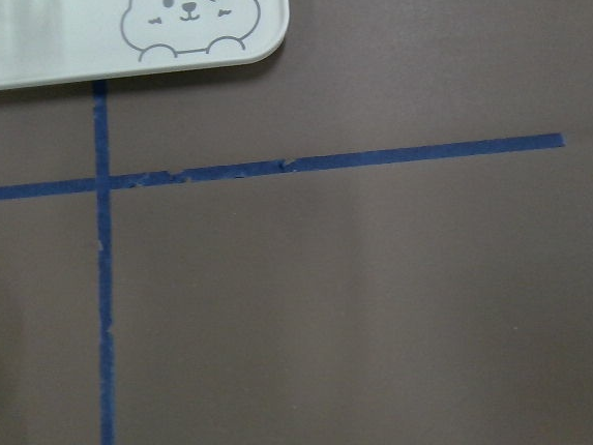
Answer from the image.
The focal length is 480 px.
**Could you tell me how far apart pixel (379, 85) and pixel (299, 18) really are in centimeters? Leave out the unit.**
7.8

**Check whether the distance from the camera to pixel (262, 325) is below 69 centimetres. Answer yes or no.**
yes

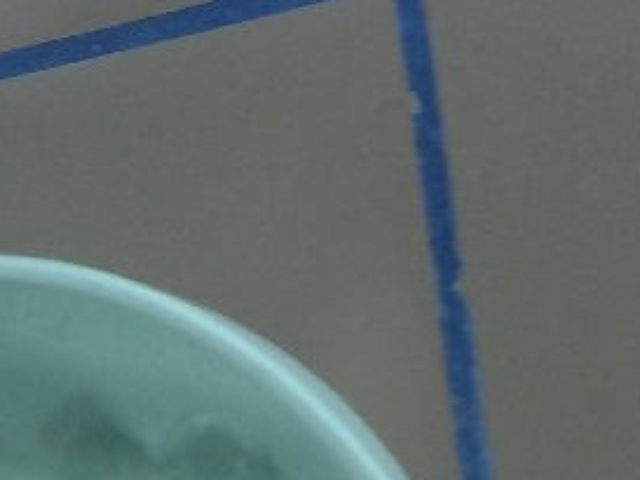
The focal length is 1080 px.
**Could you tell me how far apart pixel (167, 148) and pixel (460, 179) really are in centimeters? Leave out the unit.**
10.4

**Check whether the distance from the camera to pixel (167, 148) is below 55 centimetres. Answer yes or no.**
yes

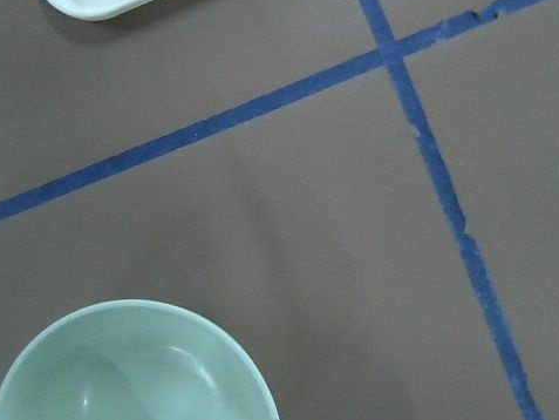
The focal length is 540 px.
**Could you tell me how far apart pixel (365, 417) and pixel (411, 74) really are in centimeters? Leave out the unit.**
18.6

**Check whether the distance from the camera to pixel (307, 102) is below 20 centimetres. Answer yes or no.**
no

